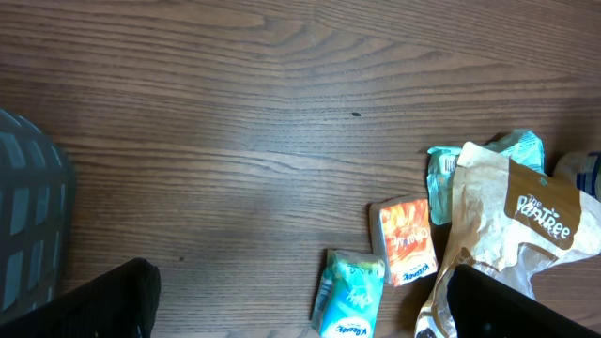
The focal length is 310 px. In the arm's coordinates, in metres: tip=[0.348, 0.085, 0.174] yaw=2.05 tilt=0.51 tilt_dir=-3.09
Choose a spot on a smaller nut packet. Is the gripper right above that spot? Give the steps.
Smaller nut packet: at (399, 224)
Where the gripper would land: (254, 208)
Error right in the image ≈ 0.130 m
Error up in the image ≈ -0.015 m
Image right, in the arm's axes = (cos(yaw), sin(yaw)) = (cos(2.05), sin(2.05)) = (-0.461, 0.887)
Image up, in the arm's axes = (-sin(yaw), cos(yaw)) = (-0.887, -0.461)
Move = error right · image right + error up · image up = 0.130 · (-0.461, 0.887) + (-0.015) · (-0.887, -0.461) = (-0.047, 0.122) m
New position = tip + move = (0.348, 0.085) + (-0.047, 0.122) = (0.301, 0.207) m
Length of the move = √((-0.047)² + 0.122²) = 0.131 m
Lined up (within 0.02 m)? 0.131 ≥ 0.02, so no
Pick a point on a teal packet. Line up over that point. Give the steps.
Teal packet: at (351, 285)
Where the gripper would land: (254, 208)
Error right in the image ≈ 0.081 m
Error up in the image ≈ -0.063 m
Image right, in the arm's axes = (cos(yaw), sin(yaw)) = (cos(2.05), sin(2.05)) = (-0.461, 0.887)
Image up, in the arm's axes = (-sin(yaw), cos(yaw)) = (-0.887, -0.461)
Move = error right · image right + error up · image up = 0.081 · (-0.461, 0.887) + (-0.063) · (-0.887, -0.461) = (0.019, 0.101) m
New position = tip + move = (0.348, 0.085) + (0.019, 0.101) = (0.367, 0.186) m
Length of the move = √(0.019² + 0.101²) = 0.103 m
Lined up already (within 0.02 m)? 0.103 ≥ 0.02, so no
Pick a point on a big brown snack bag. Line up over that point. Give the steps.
Big brown snack bag: at (527, 226)
Where the gripper would land: (254, 208)
Error right in the image ≈ 0.225 m
Error up in the image ≈ -0.012 m
Image right, in the arm's axes = (cos(yaw), sin(yaw)) = (cos(2.05), sin(2.05)) = (-0.461, 0.887)
Image up, in the arm's axes = (-sin(yaw), cos(yaw)) = (-0.887, -0.461)
Move = error right · image right + error up · image up = 0.225 · (-0.461, 0.887) + (-0.012) · (-0.887, -0.461) = (-0.093, 0.205) m
New position = tip + move = (0.348, 0.085) + (-0.093, 0.205) = (0.255, 0.290) m
Length of the move = √((-0.093)² + 0.205²) = 0.225 m
Lined up already (within 0.02 m)? 0.225 ≥ 0.02, so no
